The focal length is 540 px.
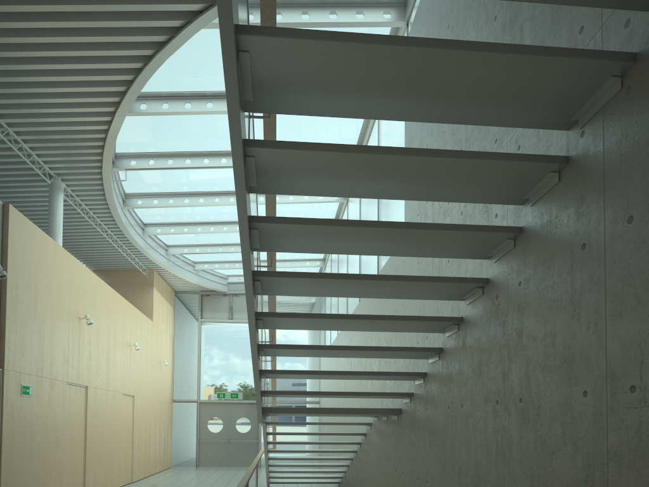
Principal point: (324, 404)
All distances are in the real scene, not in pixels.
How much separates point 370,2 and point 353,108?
4.70 meters

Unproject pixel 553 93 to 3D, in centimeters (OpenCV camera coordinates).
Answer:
(96, -130, 225)

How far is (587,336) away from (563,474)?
655 mm

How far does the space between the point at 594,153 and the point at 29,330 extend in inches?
281

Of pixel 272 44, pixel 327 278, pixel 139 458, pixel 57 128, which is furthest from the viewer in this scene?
pixel 139 458

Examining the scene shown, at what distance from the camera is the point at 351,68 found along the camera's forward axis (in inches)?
82.7

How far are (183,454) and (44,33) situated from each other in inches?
516

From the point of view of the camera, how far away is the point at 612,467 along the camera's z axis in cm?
217

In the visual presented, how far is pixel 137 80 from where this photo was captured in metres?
6.15

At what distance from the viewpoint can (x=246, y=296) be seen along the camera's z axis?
3.47 m

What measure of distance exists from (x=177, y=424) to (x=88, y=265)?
5.61 metres

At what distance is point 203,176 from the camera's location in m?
9.98

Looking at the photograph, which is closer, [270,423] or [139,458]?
[270,423]

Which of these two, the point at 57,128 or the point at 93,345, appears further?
the point at 93,345

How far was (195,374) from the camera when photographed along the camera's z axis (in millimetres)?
17373

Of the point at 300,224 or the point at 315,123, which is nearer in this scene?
the point at 300,224

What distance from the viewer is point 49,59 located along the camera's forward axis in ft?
19.1

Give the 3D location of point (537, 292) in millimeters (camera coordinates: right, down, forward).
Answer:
(1116, -589, 2816)

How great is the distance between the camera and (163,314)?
1573cm

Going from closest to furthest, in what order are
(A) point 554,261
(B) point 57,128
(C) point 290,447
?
(A) point 554,261 → (B) point 57,128 → (C) point 290,447

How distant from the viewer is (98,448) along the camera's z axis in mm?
10123

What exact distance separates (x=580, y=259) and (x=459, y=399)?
172 cm

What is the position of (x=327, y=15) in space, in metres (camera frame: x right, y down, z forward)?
(0.03, -4.24, 5.87)
